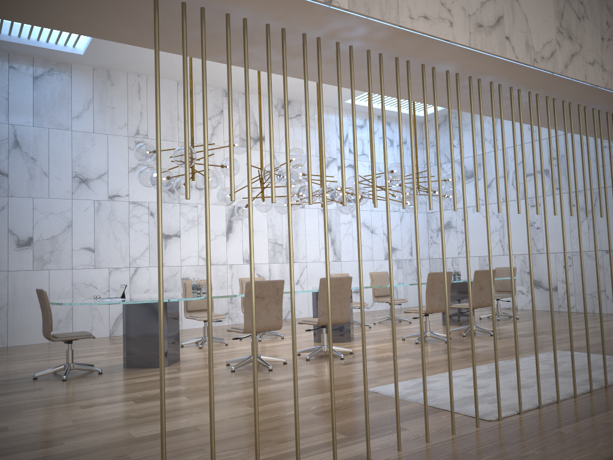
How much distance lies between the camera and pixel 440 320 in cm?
1036

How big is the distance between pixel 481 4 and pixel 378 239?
10.1 m

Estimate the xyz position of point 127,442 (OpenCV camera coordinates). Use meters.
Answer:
(-1.19, 1.41, 3.53)

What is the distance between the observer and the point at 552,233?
451 inches

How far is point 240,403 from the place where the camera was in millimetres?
4469

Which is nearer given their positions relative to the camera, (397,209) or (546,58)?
(546,58)

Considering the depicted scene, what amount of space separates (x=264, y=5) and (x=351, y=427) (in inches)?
109

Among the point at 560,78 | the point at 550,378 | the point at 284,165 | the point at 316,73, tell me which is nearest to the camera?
the point at 316,73

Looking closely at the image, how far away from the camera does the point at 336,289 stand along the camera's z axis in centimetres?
653

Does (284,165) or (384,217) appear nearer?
(284,165)

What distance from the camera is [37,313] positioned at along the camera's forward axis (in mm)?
9061

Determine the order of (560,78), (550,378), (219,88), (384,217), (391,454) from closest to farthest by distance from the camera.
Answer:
1. (391,454)
2. (560,78)
3. (550,378)
4. (219,88)
5. (384,217)

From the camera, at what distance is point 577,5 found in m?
4.23

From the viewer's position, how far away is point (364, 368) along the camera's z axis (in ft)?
10.1

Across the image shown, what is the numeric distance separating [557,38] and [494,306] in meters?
2.09

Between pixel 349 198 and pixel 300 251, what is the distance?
15.3 ft

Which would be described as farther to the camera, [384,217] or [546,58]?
[384,217]

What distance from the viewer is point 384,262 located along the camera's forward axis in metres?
13.5

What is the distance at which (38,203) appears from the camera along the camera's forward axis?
30.2ft

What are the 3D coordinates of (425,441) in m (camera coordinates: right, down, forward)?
(0.75, 1.32, 3.32)

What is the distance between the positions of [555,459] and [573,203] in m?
9.31

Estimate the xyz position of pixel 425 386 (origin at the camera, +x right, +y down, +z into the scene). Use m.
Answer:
(0.75, 0.98, 3.34)

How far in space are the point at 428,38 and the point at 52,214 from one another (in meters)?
8.02
